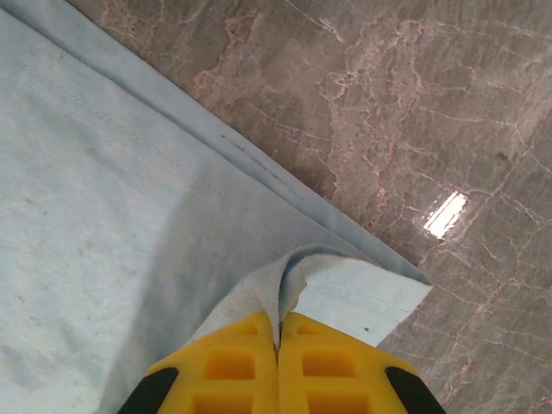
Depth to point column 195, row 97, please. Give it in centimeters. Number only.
13.4
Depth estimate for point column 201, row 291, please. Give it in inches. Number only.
6.0
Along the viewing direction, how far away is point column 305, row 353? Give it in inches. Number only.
2.7
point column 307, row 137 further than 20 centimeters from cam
No
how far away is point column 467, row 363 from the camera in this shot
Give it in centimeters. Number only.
16.9
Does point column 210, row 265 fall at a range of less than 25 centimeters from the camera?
Yes
